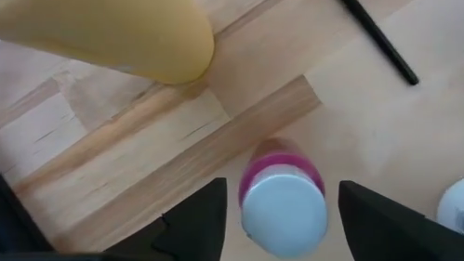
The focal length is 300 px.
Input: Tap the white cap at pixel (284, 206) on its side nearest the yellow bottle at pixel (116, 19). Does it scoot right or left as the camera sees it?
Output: right
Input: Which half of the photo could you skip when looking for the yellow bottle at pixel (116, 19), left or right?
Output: right
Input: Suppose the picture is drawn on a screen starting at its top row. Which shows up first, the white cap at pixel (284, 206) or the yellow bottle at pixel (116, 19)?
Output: the yellow bottle
